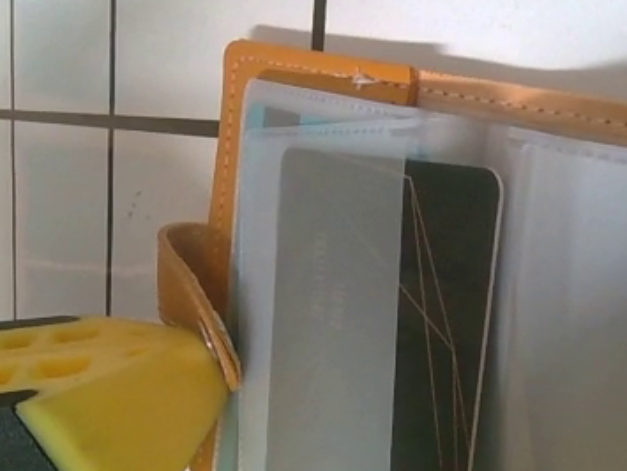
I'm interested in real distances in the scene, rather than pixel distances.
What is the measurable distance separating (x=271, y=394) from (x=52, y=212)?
157 mm

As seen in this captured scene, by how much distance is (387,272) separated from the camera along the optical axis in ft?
0.349

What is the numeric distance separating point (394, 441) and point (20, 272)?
0.767ft

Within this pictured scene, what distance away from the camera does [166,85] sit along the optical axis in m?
0.188

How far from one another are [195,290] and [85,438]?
0.037 m

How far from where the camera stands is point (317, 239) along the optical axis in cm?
12.3

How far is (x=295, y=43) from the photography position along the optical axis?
5.59 inches

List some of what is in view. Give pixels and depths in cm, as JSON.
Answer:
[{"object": "black VIP credit card", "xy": [445, 357], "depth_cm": 9.6}]

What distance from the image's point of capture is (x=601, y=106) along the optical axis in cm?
8.6

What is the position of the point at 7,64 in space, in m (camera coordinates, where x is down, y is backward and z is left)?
(-0.067, -0.299, 0.119)

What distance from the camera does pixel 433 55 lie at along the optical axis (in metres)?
0.112

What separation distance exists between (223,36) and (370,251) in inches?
3.04

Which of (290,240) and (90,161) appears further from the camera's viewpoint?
(90,161)

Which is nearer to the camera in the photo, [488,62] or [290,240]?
[488,62]

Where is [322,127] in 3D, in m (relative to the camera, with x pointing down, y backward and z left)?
(-0.018, -0.122, -0.002)

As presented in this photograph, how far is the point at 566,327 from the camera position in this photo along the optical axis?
0.081 m

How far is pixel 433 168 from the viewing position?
99 mm

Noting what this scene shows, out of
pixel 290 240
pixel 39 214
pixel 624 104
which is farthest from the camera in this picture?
pixel 39 214
